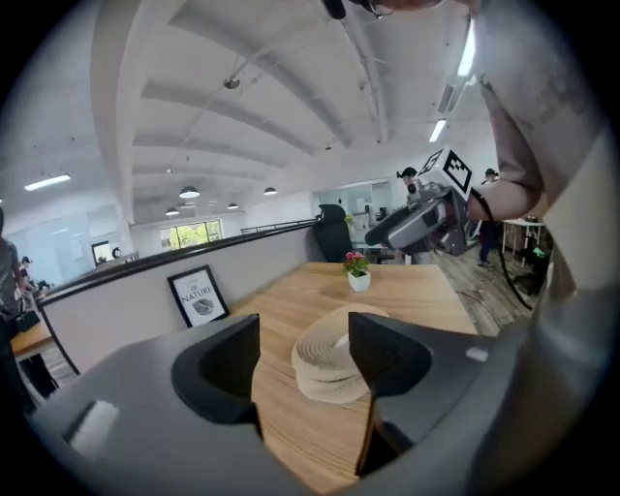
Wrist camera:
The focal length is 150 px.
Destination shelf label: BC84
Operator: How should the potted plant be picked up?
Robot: Gently, by its pot
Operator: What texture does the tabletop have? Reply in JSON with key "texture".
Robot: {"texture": "wood grain"}
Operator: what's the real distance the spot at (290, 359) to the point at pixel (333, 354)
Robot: Roughly 127 mm.
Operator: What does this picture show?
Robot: A gripper faces a wooden table with a woven hat-like item, a small potted plant and a framed print in a bright office, with a person holding another gripper device on the right.
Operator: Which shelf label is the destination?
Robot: The destination shelf label is BC84.
